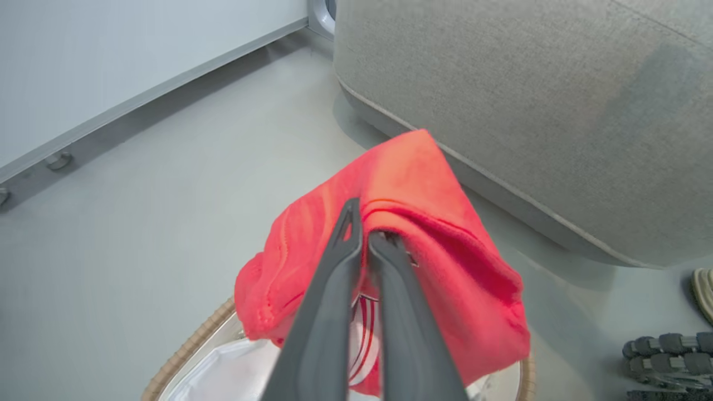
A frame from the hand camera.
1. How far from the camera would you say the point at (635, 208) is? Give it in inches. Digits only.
10.8
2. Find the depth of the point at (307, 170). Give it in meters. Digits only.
0.480
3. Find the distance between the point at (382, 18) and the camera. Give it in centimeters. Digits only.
32.1
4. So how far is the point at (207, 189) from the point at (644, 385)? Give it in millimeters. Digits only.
710
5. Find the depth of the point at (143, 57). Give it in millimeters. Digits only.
406
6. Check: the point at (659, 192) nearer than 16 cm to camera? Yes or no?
no
